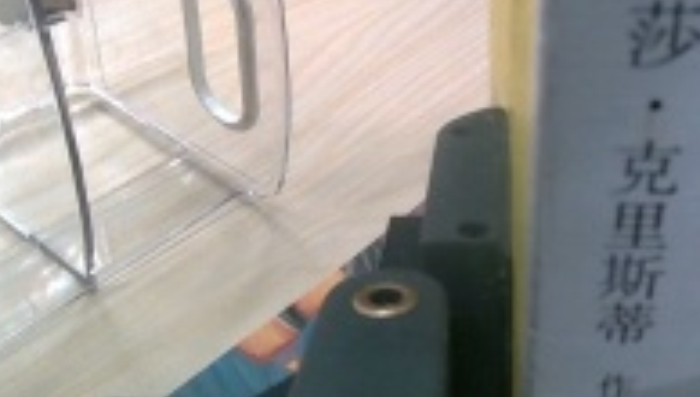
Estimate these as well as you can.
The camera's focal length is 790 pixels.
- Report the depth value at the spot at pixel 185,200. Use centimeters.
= 38.0
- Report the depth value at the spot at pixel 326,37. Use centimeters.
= 50.7
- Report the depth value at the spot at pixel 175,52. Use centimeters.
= 36.8
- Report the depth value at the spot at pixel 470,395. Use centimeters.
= 8.1
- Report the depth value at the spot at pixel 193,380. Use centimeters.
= 30.2
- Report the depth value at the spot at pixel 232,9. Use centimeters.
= 31.9
